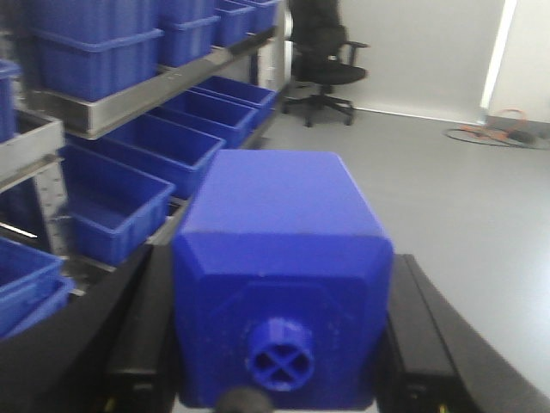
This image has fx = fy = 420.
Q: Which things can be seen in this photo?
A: The photo shows a blue object held in a dark gripper, a number of blue bins on and beneath a metal shelf, a dark office chair and a cable on a grey floor.
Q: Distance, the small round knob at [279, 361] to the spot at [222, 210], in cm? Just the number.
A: 3.4
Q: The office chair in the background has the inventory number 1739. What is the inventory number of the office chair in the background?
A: The inventory number of the office chair is 1739.
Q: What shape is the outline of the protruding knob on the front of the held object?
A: Roughly round.
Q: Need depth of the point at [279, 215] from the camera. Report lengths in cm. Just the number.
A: 9.5
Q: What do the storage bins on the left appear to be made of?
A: Blue plastic.
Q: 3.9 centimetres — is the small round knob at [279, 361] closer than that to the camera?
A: nope
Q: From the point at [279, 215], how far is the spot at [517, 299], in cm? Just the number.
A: 187.0
